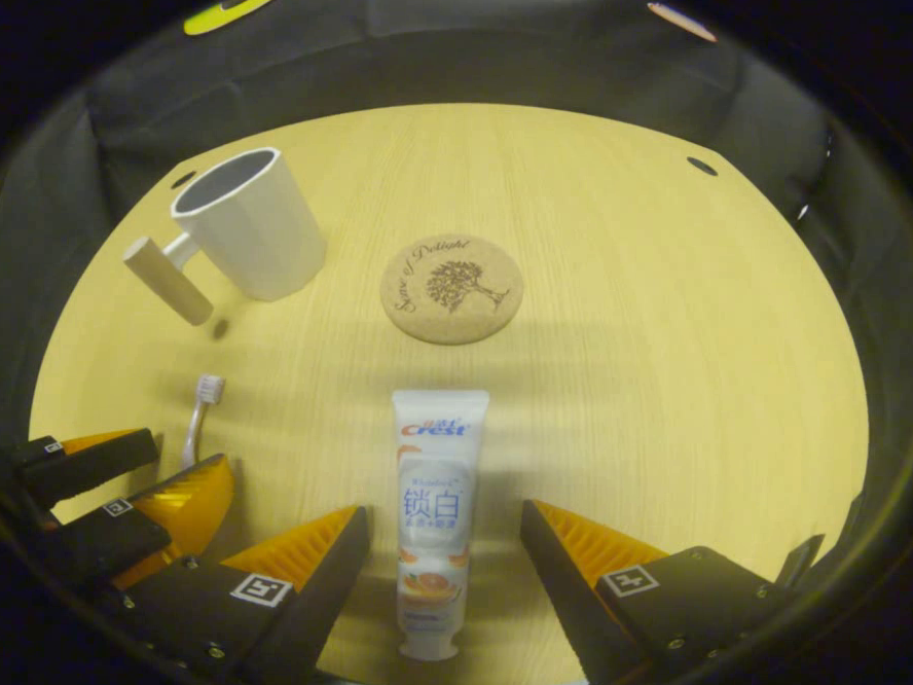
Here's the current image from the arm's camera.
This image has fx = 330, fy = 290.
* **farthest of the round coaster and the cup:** the round coaster
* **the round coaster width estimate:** 0.085 m
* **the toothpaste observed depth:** 0.151 m
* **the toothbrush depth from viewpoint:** 0.173 m
